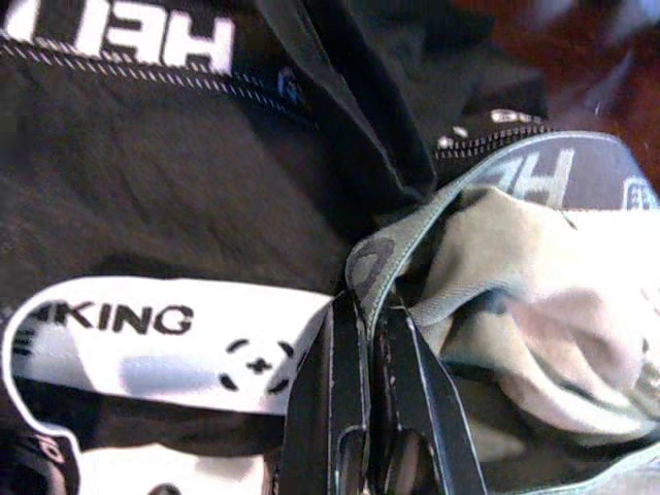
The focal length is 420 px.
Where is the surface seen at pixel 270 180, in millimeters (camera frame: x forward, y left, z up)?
(107, 16, 17)

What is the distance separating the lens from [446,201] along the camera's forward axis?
0.317 ft

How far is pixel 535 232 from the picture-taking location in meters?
0.093

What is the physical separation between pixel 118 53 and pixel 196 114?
0.91 inches

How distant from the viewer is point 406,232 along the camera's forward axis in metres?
0.094

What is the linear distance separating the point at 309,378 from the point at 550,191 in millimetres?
85

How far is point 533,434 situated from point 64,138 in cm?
12.8

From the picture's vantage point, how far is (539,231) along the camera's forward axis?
9.4cm

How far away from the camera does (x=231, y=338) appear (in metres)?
0.092

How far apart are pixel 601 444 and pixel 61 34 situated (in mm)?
158

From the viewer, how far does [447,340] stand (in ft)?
0.335

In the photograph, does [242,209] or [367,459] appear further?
[242,209]

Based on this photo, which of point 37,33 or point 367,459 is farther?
point 37,33

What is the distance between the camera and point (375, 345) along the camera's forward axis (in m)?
0.081

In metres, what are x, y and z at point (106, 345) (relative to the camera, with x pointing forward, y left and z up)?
(0.087, 0.047, -0.021)

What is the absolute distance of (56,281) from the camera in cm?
8.5

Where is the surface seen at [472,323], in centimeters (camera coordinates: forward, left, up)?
(9.8, -3.2, -1.8)

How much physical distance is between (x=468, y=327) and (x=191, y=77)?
0.297ft

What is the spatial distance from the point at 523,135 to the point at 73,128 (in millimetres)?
122

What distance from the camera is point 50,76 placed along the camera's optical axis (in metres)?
0.095
